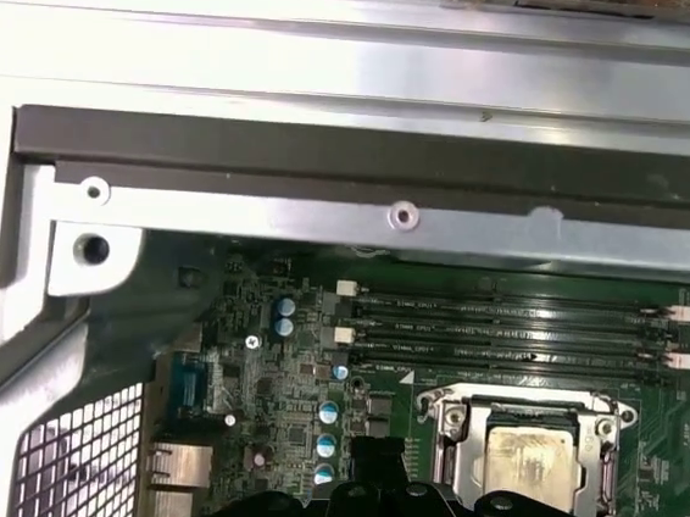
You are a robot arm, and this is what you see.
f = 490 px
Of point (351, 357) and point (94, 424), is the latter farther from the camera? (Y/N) N
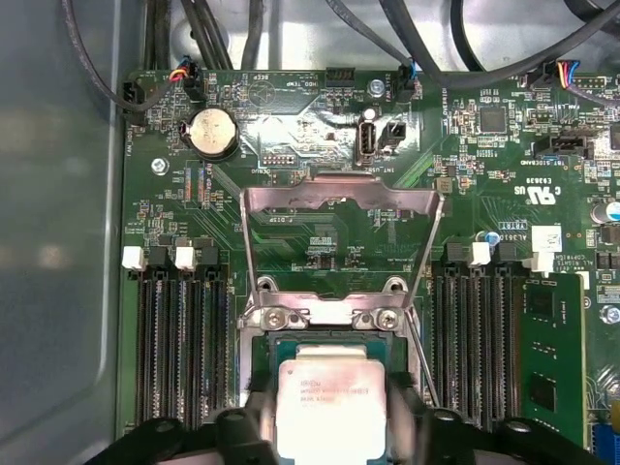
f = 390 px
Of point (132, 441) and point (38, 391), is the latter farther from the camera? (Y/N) Y
